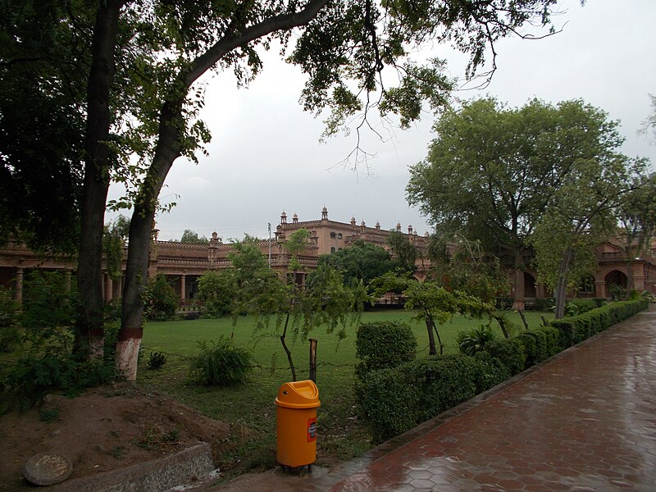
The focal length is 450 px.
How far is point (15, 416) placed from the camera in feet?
17.3

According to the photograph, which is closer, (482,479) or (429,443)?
(482,479)

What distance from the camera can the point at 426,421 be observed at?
6.18m

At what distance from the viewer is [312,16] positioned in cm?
805

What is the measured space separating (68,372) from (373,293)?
490cm

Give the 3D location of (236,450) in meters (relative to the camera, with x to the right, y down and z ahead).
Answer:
(-1.16, 2.60, 5.70)

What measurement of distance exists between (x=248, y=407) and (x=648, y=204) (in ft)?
59.9

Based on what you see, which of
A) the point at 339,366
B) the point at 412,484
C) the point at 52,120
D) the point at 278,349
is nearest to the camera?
the point at 412,484

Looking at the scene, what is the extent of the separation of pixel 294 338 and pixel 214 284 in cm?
168

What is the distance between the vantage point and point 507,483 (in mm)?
4266

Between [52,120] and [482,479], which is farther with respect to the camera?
[52,120]

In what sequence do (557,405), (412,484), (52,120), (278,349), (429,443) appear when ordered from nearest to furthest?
(412,484) < (429,443) < (557,405) < (52,120) < (278,349)

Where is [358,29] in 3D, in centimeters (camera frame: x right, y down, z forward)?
(68, -475, 986)

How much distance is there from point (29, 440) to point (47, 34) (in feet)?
20.9

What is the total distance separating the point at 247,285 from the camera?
6.61m

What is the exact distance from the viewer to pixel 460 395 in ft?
23.6

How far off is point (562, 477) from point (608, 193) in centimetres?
1634

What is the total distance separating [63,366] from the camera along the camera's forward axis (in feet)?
19.7

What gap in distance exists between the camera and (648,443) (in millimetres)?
5414

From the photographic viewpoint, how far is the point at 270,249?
132 feet

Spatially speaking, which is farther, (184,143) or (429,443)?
(184,143)

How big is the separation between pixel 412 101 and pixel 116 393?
29.0ft

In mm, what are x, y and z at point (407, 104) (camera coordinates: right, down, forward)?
(1938, -3464, 10977)
